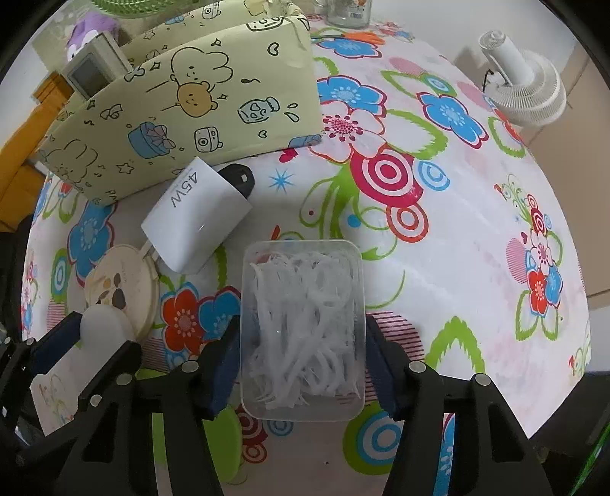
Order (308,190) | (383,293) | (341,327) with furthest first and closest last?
1. (308,190)
2. (383,293)
3. (341,327)

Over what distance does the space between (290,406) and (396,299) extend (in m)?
0.083

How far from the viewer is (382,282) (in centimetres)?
13.0

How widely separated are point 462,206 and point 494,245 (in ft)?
0.128

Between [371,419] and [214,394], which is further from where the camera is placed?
[371,419]

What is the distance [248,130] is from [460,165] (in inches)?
6.57

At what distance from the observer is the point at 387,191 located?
14.6cm

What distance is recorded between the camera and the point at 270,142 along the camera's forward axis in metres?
0.142

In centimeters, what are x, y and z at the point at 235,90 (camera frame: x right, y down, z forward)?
(-3.5, -8.9, 9.5)

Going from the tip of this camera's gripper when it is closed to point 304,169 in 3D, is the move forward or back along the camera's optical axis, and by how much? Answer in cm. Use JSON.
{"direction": "forward", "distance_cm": 2.3}

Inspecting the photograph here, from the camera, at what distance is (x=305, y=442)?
0.348 feet

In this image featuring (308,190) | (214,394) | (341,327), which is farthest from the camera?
(308,190)

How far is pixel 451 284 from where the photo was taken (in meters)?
0.127

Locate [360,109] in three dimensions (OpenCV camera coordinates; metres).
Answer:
(0.050, -0.132, 0.169)

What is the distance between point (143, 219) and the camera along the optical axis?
14.9 centimetres

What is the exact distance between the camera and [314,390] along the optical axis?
0.332 ft

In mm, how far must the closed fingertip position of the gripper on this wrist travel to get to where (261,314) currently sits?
31

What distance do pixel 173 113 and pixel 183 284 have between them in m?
0.104

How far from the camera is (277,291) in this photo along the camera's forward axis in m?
0.111

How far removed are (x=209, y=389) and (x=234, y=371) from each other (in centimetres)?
2.7

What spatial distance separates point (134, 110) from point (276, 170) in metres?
0.104

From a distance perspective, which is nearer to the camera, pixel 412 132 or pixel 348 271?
pixel 348 271

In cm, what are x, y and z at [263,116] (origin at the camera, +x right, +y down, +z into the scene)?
(-2.3, -8.5, 11.8)

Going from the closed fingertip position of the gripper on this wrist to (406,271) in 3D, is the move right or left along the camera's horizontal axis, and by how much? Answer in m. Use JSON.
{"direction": "right", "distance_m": 0.060}

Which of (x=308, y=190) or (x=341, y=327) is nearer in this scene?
(x=341, y=327)

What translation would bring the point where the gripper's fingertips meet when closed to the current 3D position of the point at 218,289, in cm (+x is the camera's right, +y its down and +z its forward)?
(-5.1, -2.0, 0.3)

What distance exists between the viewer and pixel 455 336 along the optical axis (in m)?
0.118
